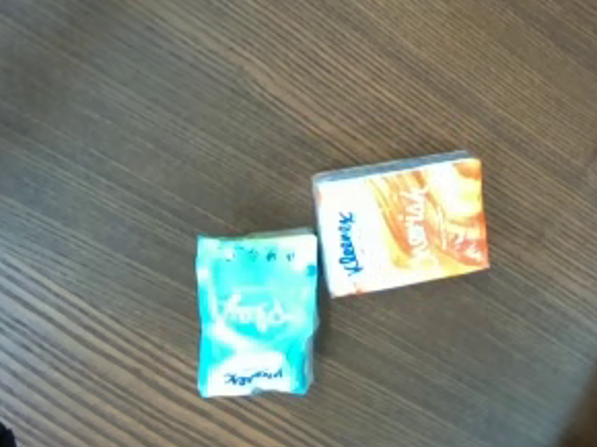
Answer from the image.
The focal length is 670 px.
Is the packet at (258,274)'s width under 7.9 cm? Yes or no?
yes
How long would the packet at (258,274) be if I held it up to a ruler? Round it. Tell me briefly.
End to end, the packet at (258,274) spans about 7 cm.
